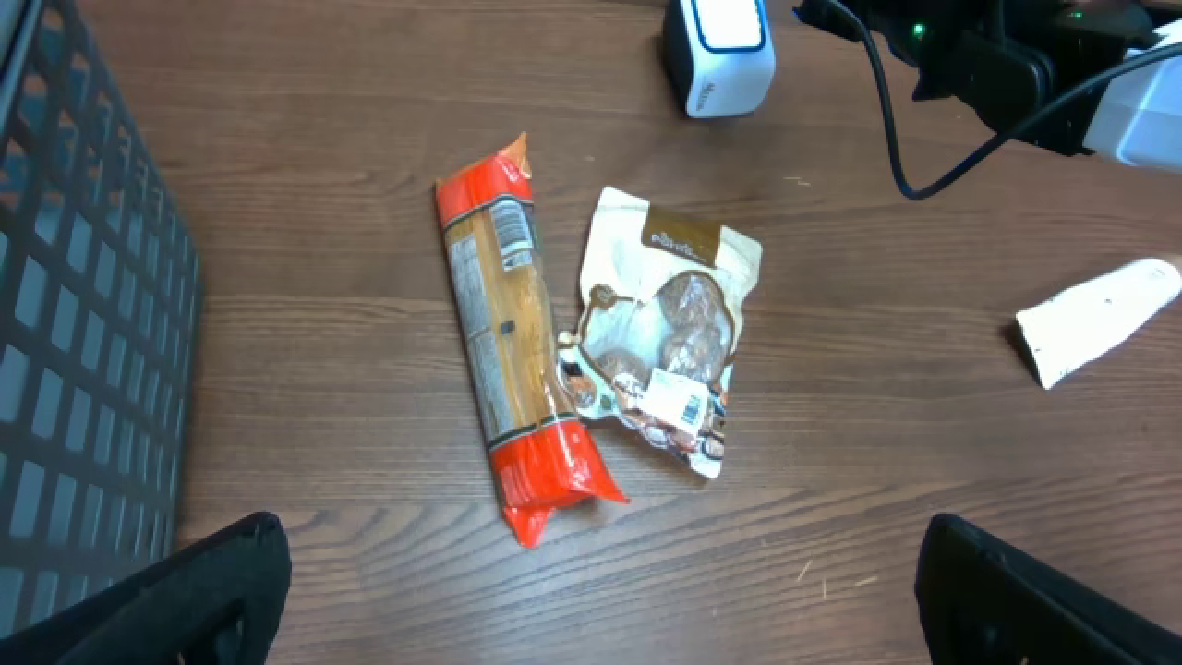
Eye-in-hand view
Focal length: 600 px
The white barcode scanner at (721, 54) lies at a distance from the white tube at (1077, 326) of about 416 millimetres.
The true width of the white packet at (671, 265) is 126 millimetres.
